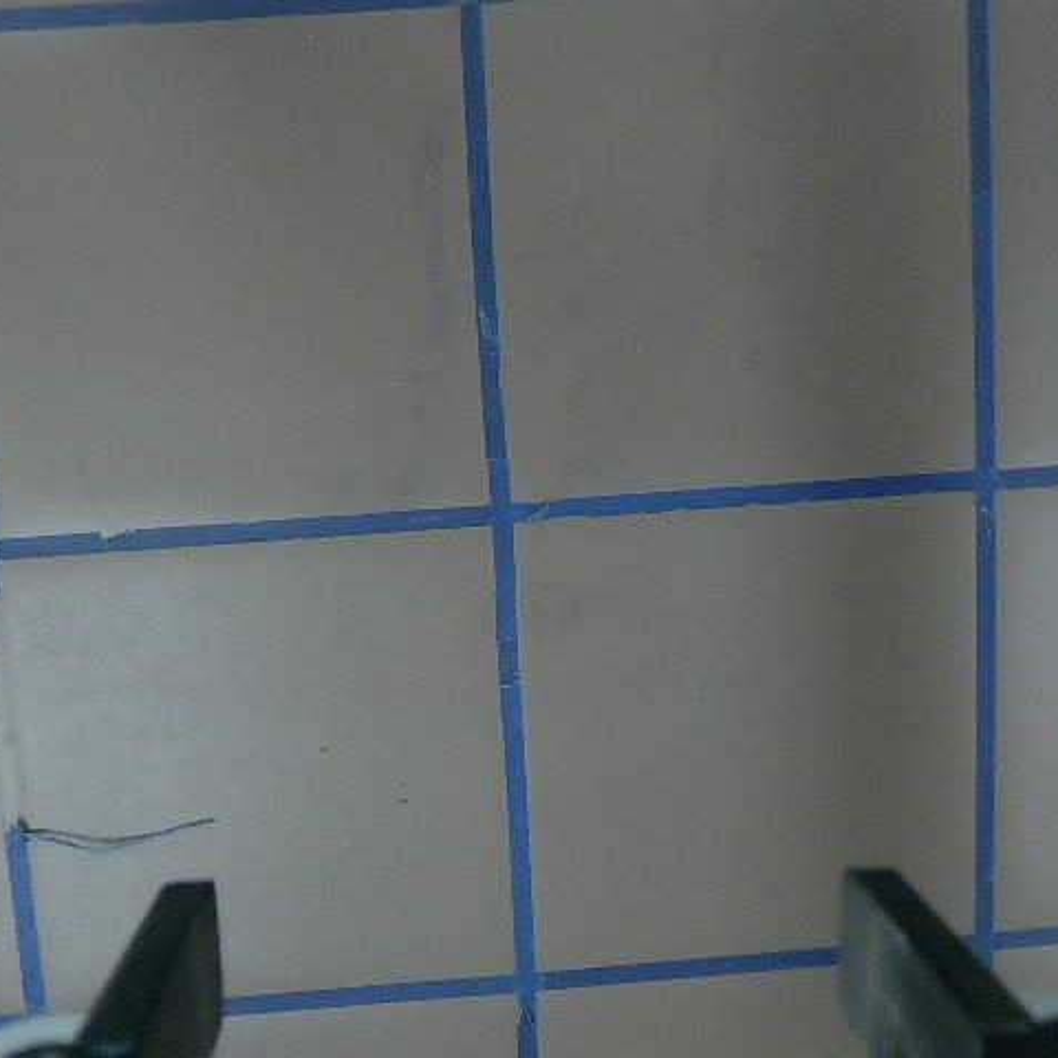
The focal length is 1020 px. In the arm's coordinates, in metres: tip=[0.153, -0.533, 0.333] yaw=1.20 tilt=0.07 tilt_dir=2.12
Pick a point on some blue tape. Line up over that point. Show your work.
Blue tape: pixel (18, 865)
Where the gripper would land: (447, 618)
Error right in the picture ≈ -0.216 m
Error up in the picture ≈ -0.118 m
Picture right, in the arm's axes = (cos(yaw), sin(yaw)) = (cos(1.20), sin(1.20)) = (0.362, 0.932)
Picture up, in the arm's axes = (-sin(yaw), cos(yaw)) = (-0.932, 0.362)
Move = error right × picture right + error up × picture up = -0.216 × (0.362, 0.932) + (-0.118) × (-0.932, 0.362) = (0.032, -0.244) m
New position = tip + move = (0.153, -0.533) + (0.032, -0.244) = (0.185, -0.777) m
Length of the move = √(0.032² + (-0.244)²) = 0.246 m
Lined up already (within 0.02 m)? 0.246 ≥ 0.02, so no
